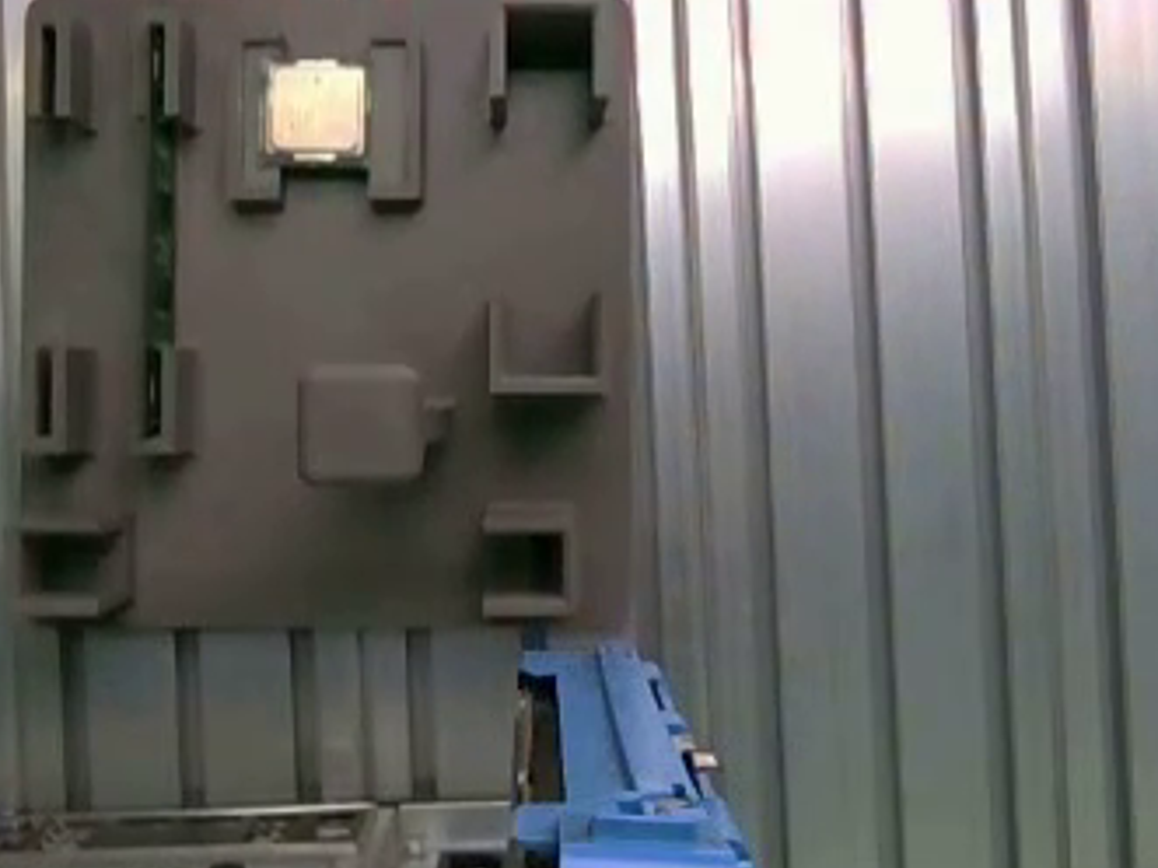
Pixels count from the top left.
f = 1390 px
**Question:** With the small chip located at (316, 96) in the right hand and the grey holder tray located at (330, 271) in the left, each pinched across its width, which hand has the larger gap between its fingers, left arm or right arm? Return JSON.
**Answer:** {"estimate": "left arm"}

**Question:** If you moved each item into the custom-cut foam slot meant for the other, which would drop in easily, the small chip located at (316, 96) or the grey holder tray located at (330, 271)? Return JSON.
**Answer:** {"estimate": "the small chip"}

